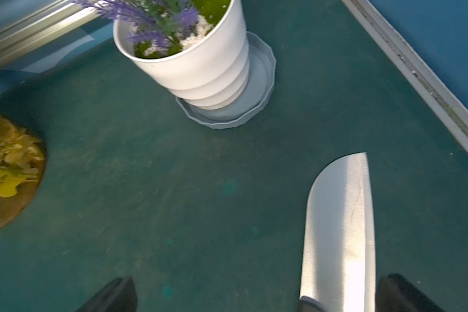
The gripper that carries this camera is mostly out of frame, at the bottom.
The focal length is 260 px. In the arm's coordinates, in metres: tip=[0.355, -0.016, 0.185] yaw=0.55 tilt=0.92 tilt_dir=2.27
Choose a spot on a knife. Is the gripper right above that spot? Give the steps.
Knife: pixel (337, 288)
Where the gripper would land: (285, 292)
Gap right in the picture ≈ 0.048 m
Gap up in the picture ≈ 0.003 m
Picture right, in the arm's axes = (cos(yaw), sin(yaw)) = (cos(0.55), sin(0.55)) = (0.853, 0.523)
Picture up, in the arm's axes = (-sin(yaw), cos(yaw)) = (-0.523, 0.853)
Move = gap right * picture right + gap up * picture up = 0.048 * (0.853, 0.523) + 0.003 * (-0.523, 0.853) = (0.039, 0.028) m
Goal = tip + move = (0.355, -0.016) + (0.039, 0.028) = (0.394, 0.012) m
Distance to move = sqrt(0.039^2 + 0.028^2) = 0.048 m
Lined up (within 0.02 m)? 0.048 >= 0.02, so no
